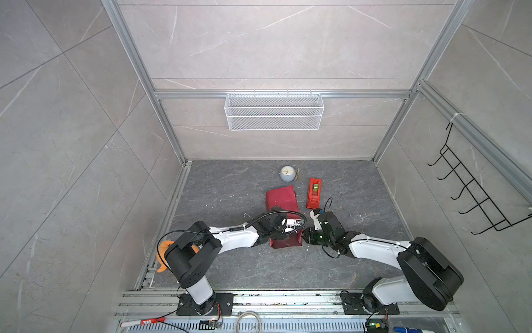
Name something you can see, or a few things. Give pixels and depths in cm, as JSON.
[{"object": "small round white clock", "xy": [287, 173], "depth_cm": 111.0}, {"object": "black wire hook rack", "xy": [484, 202], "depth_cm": 64.3}, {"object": "coiled grey cable", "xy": [240, 313], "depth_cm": 73.1}, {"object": "aluminium front rail", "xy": [275, 312], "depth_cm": 74.2}, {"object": "white wire mesh basket", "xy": [239, 115], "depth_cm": 95.2}]
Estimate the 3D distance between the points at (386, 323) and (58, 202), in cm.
109.7
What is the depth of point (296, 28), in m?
0.741
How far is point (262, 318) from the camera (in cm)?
72.5
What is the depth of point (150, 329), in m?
0.707
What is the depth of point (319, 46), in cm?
79.3
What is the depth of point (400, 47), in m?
0.803
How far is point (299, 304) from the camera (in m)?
0.766
